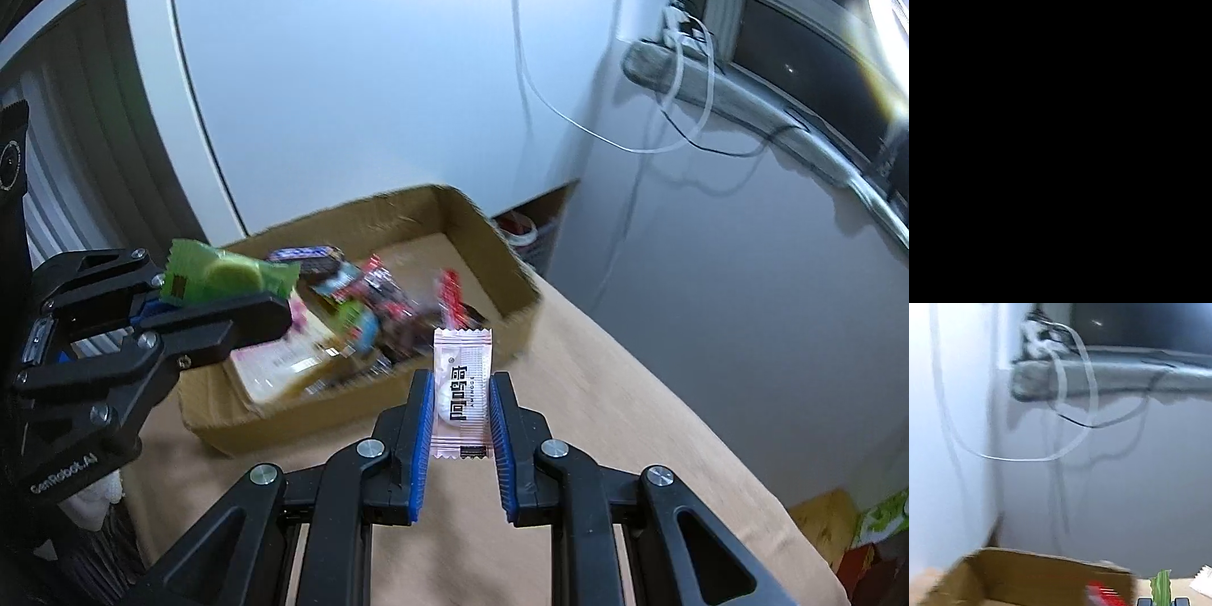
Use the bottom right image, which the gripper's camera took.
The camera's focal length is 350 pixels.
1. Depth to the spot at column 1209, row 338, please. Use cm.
132.6cm
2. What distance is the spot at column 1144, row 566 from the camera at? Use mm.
789mm
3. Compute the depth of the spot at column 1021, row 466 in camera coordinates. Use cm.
75.7cm
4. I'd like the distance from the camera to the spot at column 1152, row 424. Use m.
0.692m
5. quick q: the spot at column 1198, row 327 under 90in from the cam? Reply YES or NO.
YES
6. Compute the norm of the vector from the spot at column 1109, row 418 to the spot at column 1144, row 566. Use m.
0.372m
